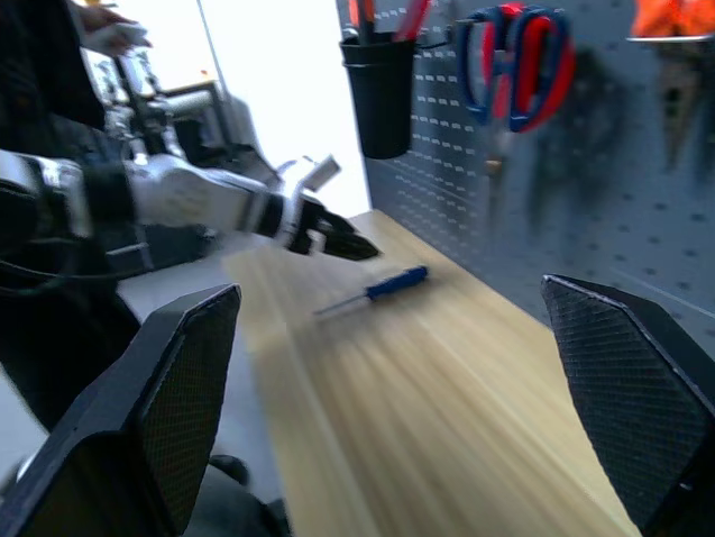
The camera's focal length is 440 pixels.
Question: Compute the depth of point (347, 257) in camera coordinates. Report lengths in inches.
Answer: roughly 20.6 inches

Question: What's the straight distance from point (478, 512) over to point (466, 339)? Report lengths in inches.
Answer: roughly 7.3 inches

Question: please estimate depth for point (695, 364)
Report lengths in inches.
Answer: roughly 2.5 inches

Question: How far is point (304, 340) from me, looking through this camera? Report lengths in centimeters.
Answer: roughly 52.1 centimeters

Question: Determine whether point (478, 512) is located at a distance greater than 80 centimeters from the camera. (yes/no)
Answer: no

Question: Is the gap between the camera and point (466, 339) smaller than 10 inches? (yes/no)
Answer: no

